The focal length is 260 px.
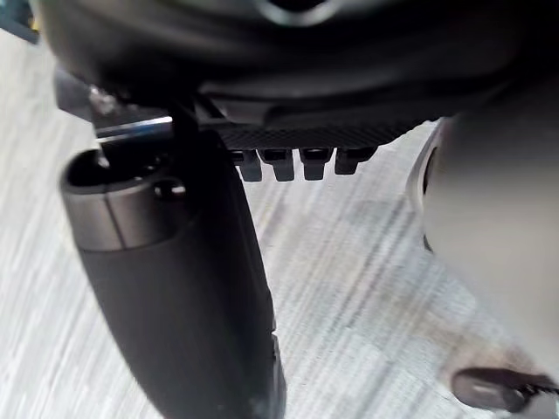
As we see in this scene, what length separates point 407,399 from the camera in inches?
19.80

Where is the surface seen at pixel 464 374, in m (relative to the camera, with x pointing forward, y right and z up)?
(0.470, 0.322, -0.292)

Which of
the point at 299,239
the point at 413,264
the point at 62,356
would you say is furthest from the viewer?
the point at 62,356

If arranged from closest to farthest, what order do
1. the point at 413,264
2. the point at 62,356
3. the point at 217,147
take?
the point at 217,147
the point at 413,264
the point at 62,356

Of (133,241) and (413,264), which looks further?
(413,264)

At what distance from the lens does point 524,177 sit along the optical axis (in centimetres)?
6.1

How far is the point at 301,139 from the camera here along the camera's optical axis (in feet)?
0.249

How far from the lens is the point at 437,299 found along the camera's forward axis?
50.1cm

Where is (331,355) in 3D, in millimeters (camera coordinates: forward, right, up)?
(575, 99, -314)

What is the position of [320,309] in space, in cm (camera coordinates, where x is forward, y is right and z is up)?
(59.9, 7.8, -22.1)

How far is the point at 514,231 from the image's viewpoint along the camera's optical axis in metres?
0.066

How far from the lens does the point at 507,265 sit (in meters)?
0.071

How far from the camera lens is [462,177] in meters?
0.077

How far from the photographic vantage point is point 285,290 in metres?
0.643

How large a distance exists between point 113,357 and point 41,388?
60.5cm

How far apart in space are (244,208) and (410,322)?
1.824 ft

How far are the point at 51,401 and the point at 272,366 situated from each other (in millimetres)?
1592

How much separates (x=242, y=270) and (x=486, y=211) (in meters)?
0.068

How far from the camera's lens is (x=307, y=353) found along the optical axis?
23.60 inches

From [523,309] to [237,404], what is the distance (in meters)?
0.078

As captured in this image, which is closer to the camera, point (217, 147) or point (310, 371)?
point (217, 147)

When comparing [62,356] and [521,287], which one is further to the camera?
[62,356]

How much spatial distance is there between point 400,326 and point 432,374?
96 mm
